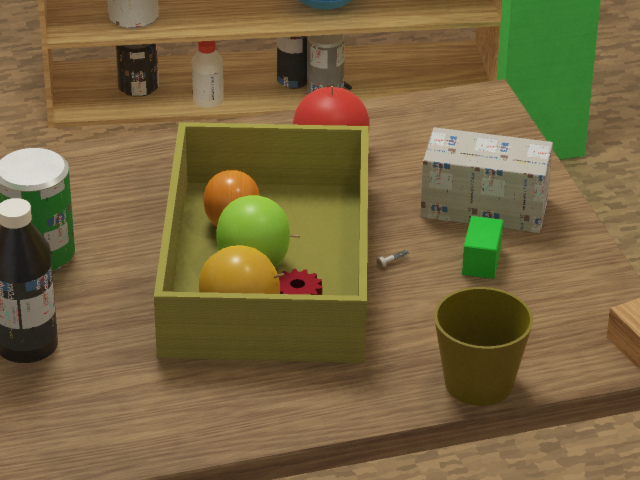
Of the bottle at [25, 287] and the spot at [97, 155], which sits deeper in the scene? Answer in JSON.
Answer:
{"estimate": "spot at [97, 155]"}
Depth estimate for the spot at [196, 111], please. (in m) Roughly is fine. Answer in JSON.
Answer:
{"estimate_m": 3.7}
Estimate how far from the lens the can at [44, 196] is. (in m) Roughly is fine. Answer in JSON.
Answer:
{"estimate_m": 2.0}
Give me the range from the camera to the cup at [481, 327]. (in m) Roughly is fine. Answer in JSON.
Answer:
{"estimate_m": 2.0}
